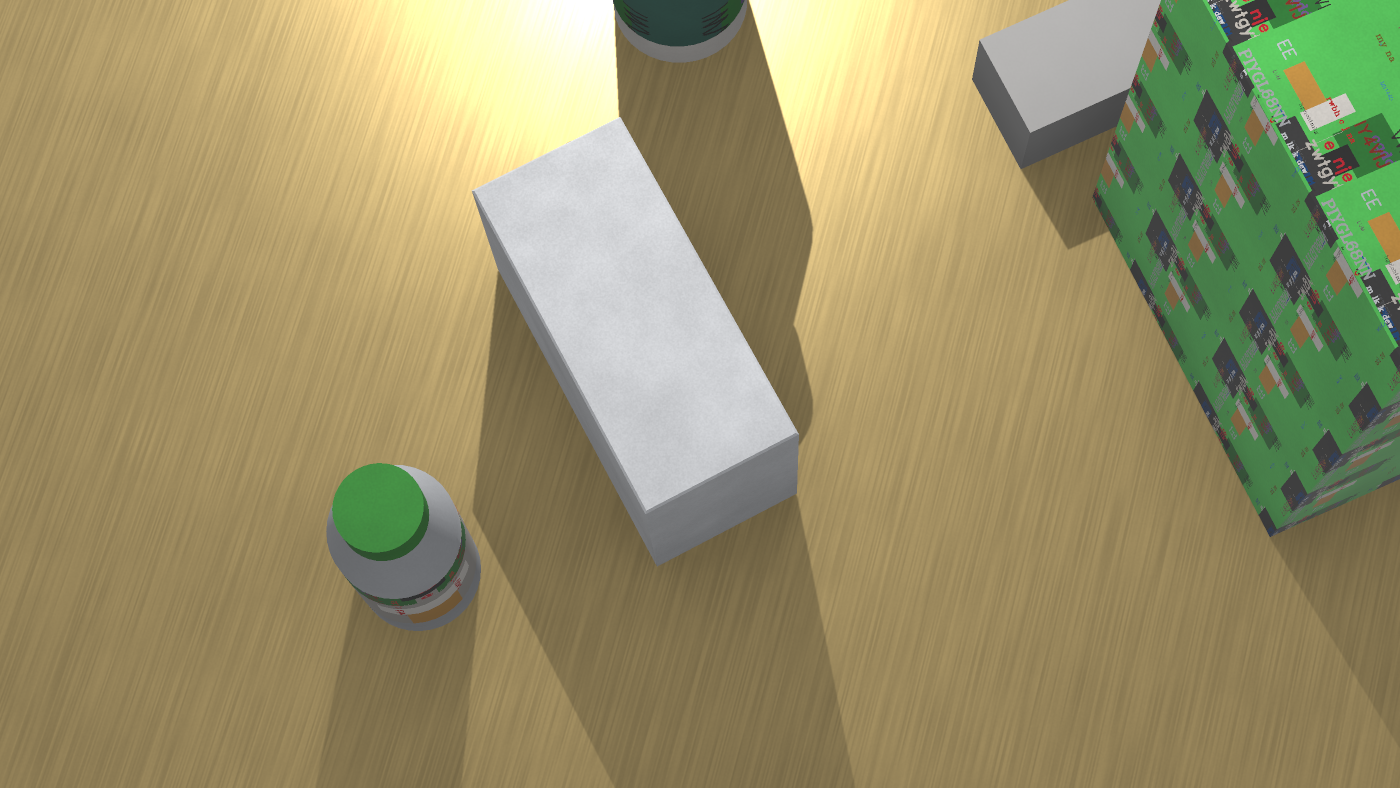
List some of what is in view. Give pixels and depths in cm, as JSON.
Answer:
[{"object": "box", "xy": [640, 340], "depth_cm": 81.4}]

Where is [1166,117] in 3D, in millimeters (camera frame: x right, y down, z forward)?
(153, -91, 789)

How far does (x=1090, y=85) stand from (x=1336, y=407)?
189 mm

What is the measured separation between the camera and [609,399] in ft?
2.652

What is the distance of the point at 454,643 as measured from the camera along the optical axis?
0.870 meters

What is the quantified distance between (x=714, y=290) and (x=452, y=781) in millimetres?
200

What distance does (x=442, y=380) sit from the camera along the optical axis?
0.899 metres

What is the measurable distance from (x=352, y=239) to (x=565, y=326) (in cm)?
13.7

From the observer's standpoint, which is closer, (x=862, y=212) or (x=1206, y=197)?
(x=1206, y=197)

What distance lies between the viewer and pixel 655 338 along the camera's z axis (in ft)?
2.670

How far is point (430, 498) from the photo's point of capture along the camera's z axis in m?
0.803

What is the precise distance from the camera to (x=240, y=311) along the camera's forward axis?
0.909 m

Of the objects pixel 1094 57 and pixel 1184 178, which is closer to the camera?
pixel 1184 178

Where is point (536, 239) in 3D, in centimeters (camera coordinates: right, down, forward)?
(-5.6, -5.3, 82.5)

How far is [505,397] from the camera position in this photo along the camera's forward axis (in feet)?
2.939

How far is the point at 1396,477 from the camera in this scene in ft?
2.847

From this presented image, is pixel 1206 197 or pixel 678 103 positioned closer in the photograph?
pixel 1206 197

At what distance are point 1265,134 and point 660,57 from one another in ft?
0.955
